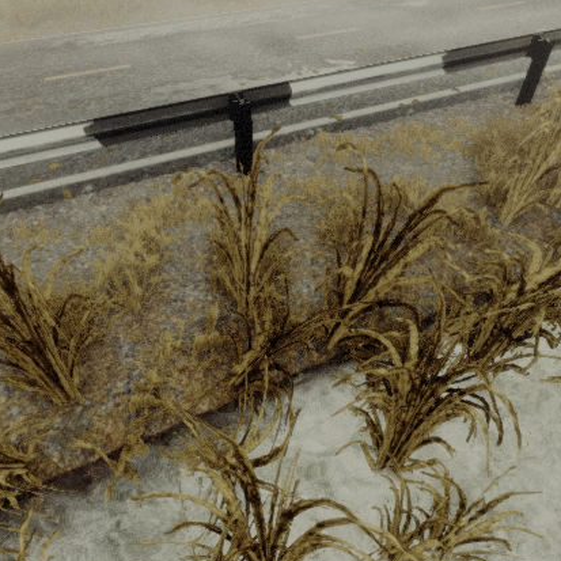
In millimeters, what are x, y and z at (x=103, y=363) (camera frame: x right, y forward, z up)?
(-1479, 3498, -702)

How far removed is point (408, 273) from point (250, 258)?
1836 mm

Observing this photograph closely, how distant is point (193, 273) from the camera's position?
440 cm

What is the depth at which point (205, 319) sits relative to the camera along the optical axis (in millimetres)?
3907

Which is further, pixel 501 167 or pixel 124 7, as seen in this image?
pixel 124 7

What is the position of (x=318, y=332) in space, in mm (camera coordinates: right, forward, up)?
(306, 3571, -443)

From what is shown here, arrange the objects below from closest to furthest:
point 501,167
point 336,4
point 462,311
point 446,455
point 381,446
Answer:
1. point 381,446
2. point 446,455
3. point 462,311
4. point 501,167
5. point 336,4

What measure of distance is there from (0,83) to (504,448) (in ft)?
30.5

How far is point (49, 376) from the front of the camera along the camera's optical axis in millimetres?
2883

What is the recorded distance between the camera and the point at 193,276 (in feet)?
14.3

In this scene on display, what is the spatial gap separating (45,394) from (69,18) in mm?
13123

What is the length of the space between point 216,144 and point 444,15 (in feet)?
26.6

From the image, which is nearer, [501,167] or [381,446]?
[381,446]

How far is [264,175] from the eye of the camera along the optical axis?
5.96 meters

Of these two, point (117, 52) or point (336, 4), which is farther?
point (336, 4)

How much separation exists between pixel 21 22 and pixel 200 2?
16.8 feet

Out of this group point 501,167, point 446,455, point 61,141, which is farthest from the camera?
point 501,167

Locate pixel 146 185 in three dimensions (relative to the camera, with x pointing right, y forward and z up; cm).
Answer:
(-173, 566, 117)

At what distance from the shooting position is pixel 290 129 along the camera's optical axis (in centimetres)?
669

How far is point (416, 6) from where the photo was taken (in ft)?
40.1

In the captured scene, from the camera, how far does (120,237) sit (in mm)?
4869

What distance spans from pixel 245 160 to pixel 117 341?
10.1 feet

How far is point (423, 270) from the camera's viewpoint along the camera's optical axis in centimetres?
455
